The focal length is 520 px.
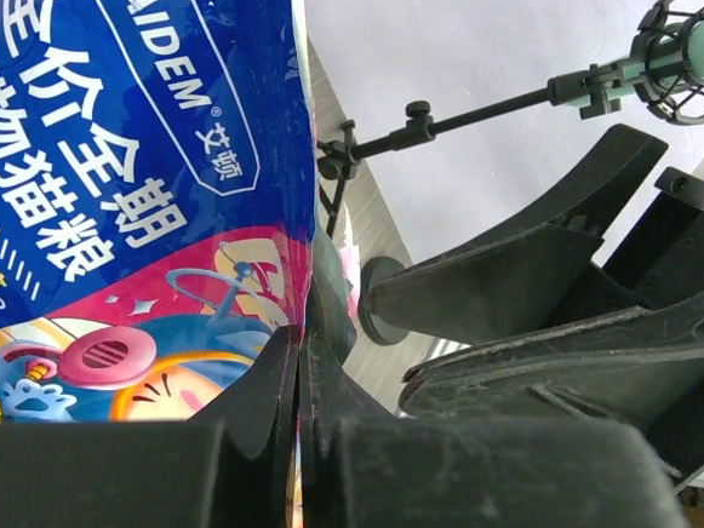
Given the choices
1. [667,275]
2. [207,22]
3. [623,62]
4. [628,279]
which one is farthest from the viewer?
[623,62]

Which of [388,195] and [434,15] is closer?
[434,15]

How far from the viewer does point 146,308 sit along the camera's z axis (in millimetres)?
158

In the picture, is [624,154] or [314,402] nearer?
[314,402]

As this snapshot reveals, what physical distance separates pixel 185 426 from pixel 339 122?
2.063 ft

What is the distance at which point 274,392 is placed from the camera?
0.091 metres

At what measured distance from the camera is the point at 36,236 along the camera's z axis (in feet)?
0.458

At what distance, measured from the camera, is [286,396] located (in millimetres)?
90

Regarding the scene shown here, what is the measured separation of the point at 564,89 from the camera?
402mm

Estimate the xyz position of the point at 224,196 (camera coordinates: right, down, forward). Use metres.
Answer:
(-0.034, -0.018, 0.139)

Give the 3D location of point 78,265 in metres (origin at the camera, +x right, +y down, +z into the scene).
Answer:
(-0.079, 0.001, 0.145)

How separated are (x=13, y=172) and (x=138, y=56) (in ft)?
0.158

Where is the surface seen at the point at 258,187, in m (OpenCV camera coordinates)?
(-0.025, -0.020, 0.136)

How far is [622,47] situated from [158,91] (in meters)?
0.544

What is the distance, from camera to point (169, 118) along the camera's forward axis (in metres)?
0.126

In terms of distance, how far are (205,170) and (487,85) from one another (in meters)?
0.546

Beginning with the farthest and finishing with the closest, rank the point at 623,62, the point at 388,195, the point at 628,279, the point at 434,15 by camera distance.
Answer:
the point at 388,195 > the point at 434,15 > the point at 623,62 > the point at 628,279

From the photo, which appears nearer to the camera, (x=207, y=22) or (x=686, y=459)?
(x=207, y=22)

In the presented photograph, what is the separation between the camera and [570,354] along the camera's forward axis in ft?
0.467

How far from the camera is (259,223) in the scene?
14.1cm

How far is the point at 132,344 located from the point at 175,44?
0.096m

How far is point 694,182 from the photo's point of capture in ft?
0.648
